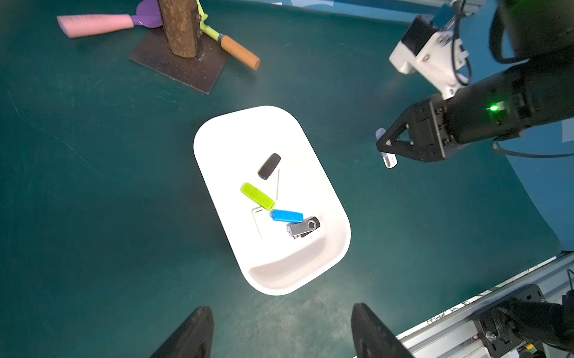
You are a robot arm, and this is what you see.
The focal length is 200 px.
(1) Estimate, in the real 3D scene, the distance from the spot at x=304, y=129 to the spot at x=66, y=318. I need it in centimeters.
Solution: 40.8 cm
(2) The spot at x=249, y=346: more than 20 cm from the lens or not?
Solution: yep
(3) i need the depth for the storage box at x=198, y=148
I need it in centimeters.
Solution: 25.7 cm
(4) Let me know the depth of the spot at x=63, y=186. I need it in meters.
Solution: 0.262 m
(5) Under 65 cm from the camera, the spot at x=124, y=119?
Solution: yep
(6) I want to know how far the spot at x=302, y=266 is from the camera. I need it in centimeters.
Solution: 28.5 cm
